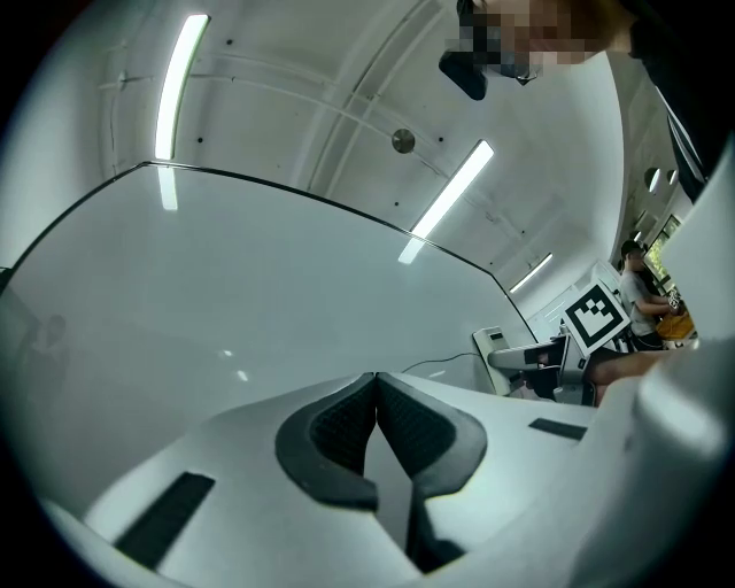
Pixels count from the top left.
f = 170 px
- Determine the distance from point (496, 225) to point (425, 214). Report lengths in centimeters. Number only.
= 201.5
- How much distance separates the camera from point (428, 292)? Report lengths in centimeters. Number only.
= 37.6
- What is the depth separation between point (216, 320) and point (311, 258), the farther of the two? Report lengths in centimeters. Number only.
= 13.0
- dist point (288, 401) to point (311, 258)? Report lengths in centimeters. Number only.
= 23.2
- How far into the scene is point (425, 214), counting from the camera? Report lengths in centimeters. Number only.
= 188.6
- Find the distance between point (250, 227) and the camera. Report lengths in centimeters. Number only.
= 24.4
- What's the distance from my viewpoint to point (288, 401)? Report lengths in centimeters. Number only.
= 6.9
